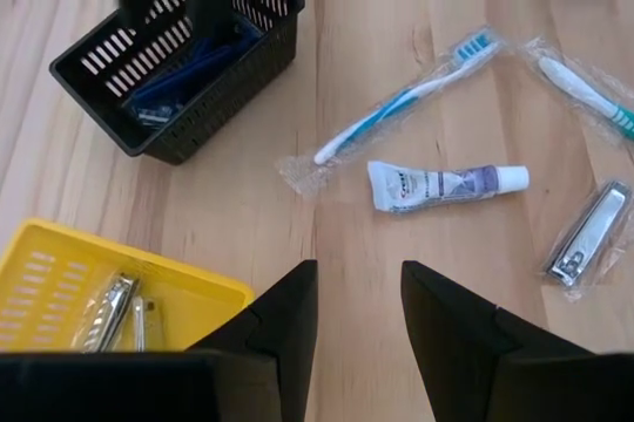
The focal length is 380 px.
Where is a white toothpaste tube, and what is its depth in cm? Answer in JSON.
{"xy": [411, 189], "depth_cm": 24.4}
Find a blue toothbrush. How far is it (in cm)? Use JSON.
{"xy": [479, 48], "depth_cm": 27.4}
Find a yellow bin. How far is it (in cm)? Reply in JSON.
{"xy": [61, 263], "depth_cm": 24.3}
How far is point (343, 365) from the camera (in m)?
0.23
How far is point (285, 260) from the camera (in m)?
0.25
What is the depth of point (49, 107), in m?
0.32
